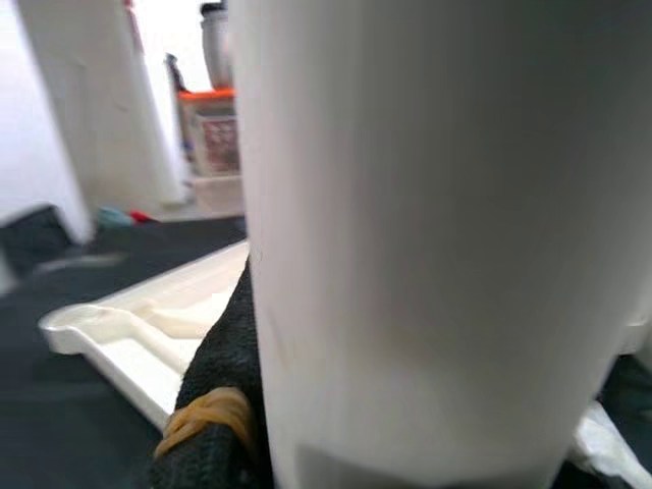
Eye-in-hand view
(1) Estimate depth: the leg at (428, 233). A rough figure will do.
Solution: 49 mm
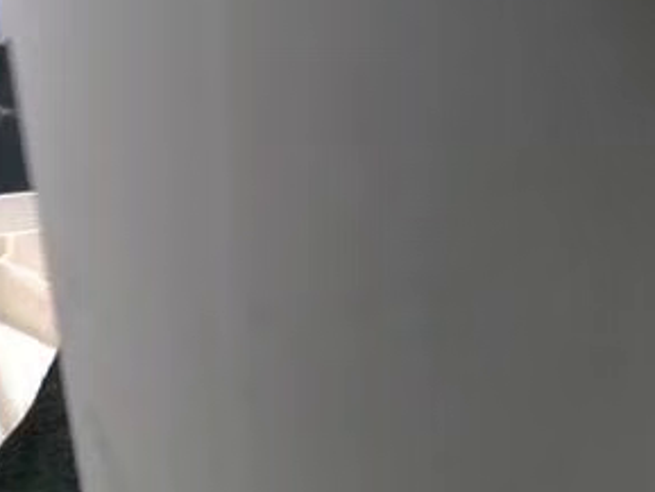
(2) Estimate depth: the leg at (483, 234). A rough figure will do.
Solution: 49 mm
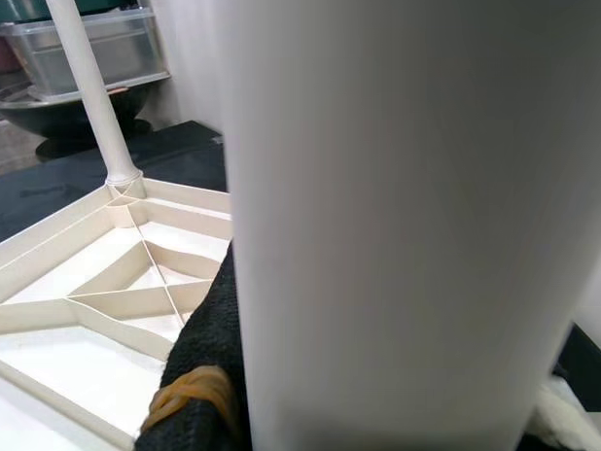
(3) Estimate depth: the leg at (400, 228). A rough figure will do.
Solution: 50 mm
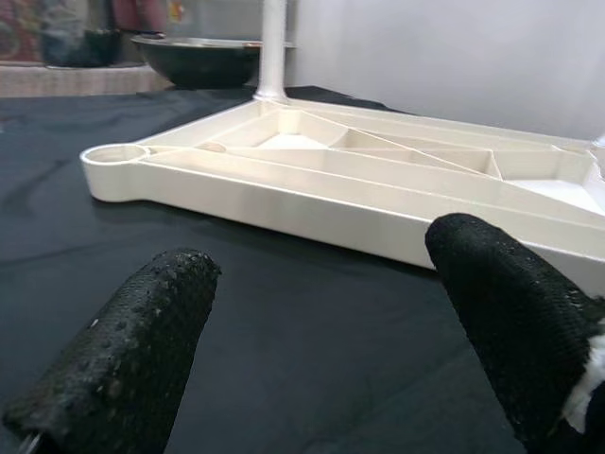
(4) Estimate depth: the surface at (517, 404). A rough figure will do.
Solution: 68 mm
